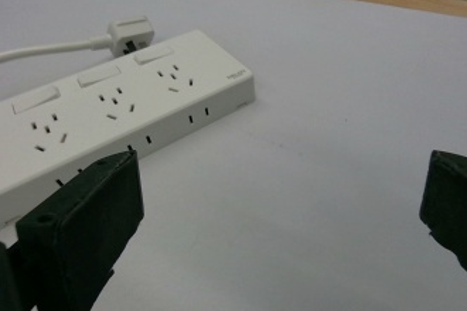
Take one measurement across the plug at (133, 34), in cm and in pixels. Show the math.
True size ~ 3.5 cm
Opposite edges: (111, 39), (153, 31)
Size in the image = sqrt((153 - 111)**2 + (39 - 31)**2) = 43 px
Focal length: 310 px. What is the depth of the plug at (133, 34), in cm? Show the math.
Depth = focal length * true size / size in the image = 310 * 3.5 / 43 = 25.2 cm
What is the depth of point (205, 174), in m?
0.193
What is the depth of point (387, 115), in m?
0.222
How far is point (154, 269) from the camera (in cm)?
15.5
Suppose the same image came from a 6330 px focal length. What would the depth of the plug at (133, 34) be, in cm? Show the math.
Depth = focal length * true size / size in the image = 6330 * 3.5 / 43 = 515.2 cm
